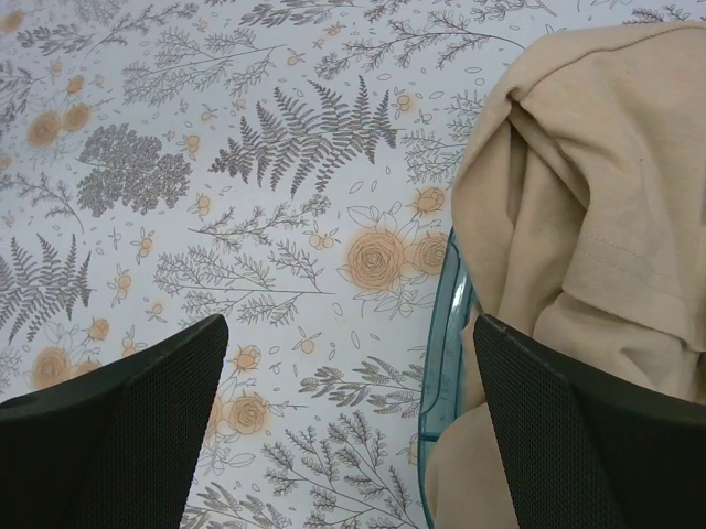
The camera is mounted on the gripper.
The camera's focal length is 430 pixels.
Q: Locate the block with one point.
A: No block in view.
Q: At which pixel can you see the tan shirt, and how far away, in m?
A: x=585, y=165, 0.166 m
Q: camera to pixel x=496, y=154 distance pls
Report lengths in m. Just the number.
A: 0.186
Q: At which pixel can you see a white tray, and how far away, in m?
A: Not in this picture.
